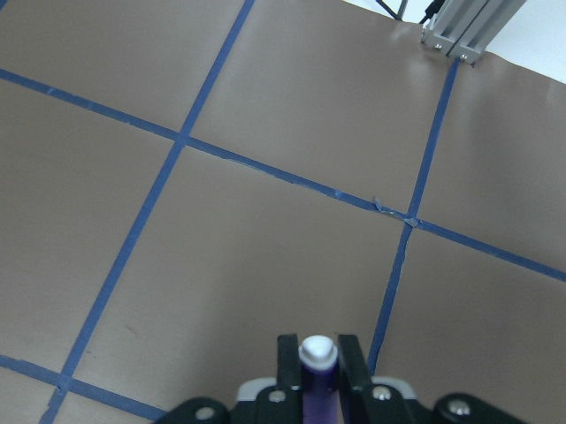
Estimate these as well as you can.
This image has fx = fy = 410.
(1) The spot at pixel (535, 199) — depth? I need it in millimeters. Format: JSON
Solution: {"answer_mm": 440}
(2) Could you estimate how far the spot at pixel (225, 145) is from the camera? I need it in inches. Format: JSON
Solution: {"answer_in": 16.4}
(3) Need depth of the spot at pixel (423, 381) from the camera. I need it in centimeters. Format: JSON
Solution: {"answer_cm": 37.1}
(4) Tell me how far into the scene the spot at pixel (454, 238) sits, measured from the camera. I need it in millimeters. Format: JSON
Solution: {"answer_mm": 416}
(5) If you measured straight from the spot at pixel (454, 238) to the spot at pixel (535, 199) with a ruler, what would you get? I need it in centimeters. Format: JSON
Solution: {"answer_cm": 10.9}
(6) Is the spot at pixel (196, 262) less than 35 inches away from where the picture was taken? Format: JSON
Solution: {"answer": true}
